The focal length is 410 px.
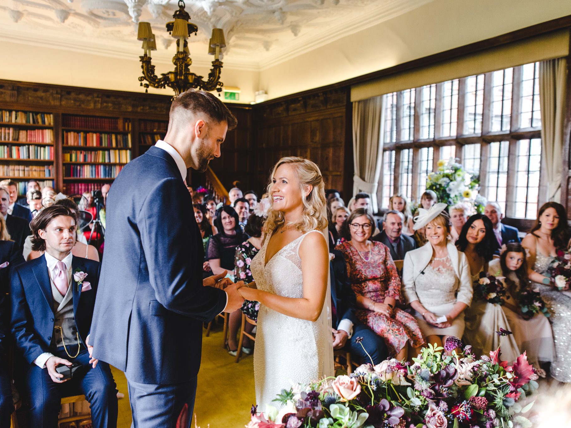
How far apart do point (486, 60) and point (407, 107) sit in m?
2.22

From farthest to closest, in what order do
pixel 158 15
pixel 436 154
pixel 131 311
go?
pixel 436 154
pixel 158 15
pixel 131 311

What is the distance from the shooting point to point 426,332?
340 cm

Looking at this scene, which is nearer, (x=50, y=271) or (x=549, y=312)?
(x=50, y=271)

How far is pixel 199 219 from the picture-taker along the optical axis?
5.26 m

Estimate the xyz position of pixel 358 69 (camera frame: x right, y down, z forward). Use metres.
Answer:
(1.38, -2.74, 7.91)

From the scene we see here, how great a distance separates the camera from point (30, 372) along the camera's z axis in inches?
88.2

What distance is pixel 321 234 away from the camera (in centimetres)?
188

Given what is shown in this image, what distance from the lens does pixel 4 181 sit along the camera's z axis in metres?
6.26

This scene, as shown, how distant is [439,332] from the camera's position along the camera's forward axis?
3.38 metres

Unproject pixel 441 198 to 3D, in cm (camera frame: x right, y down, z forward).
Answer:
(224, -22, 597)

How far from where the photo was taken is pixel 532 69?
6022 millimetres

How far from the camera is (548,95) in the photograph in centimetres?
524

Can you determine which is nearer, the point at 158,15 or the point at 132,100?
the point at 158,15

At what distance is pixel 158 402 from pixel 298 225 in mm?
947

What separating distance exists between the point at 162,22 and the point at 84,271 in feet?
21.7

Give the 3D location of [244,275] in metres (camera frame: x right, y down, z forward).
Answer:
(-0.36, 0.55, 3.65)

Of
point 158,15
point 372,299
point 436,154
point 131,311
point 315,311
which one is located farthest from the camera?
point 436,154

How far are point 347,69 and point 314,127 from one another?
4.57ft

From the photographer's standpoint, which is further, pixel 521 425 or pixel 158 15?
pixel 158 15

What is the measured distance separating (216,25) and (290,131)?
295cm

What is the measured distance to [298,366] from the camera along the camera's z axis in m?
1.96

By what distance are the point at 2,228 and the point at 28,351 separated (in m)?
1.98
